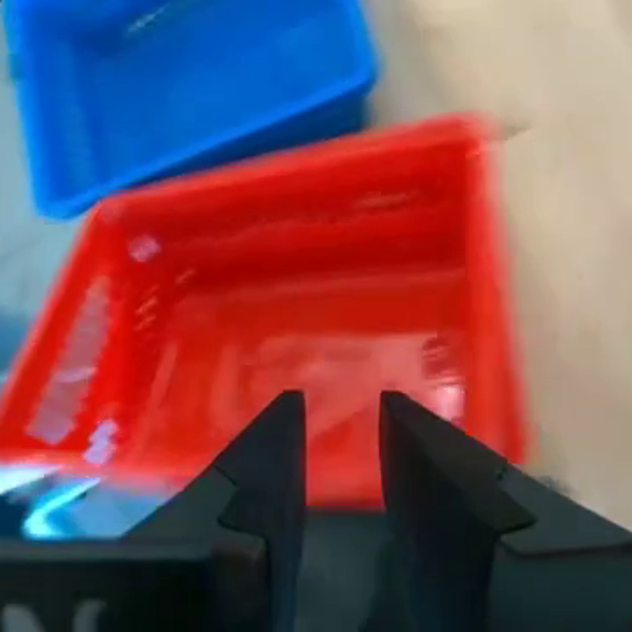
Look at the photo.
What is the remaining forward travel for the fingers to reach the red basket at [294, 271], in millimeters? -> 128 millimeters
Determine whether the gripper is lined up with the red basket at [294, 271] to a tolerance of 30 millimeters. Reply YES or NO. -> YES
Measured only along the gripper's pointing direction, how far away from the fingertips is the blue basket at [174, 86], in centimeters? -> 21.9 centimeters
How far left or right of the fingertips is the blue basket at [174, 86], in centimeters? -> 7.4 centimeters left
